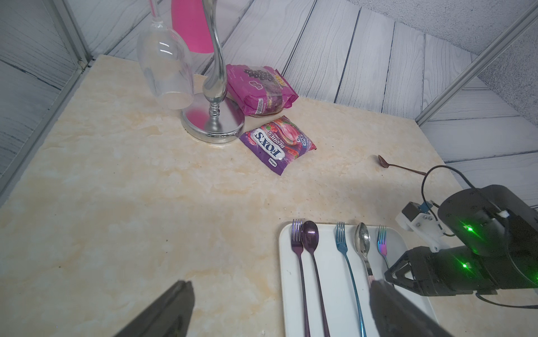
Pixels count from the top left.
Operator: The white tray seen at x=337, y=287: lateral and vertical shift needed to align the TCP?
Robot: 11.4 cm to the right, 22.9 cm down
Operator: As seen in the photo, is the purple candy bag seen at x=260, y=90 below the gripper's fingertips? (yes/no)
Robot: no
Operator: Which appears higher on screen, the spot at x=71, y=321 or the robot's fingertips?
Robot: the robot's fingertips
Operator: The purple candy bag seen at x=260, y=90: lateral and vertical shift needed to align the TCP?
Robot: 2.9 cm to the left, 5.3 cm up
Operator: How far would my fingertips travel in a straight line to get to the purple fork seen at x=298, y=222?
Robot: 27.4 cm
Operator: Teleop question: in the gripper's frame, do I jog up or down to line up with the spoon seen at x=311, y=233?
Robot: down
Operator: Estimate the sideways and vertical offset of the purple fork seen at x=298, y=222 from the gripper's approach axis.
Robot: 4.8 cm to the right, 15.3 cm down
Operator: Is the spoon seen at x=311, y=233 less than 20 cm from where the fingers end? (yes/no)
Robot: no
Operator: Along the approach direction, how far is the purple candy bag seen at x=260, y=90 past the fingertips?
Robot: 42.2 cm
